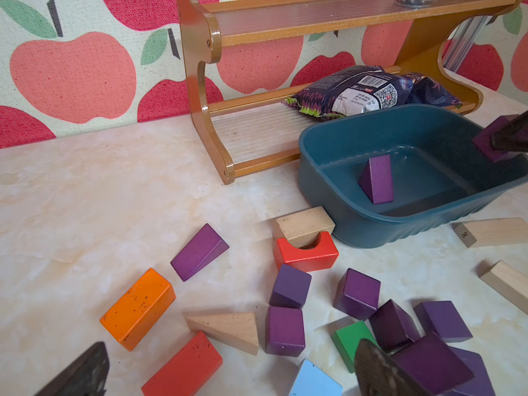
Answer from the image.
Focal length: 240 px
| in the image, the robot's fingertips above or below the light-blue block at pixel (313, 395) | above |
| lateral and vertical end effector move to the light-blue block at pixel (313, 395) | right: 0.061 metres and down: 0.098 metres |
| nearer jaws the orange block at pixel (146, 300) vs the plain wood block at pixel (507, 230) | the orange block |
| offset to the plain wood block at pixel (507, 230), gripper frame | right: 0.319 metres, down: 0.056 metres and forward: 0.177 metres |
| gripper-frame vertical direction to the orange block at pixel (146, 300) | down |
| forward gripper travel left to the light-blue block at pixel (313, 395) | 0.037 metres |
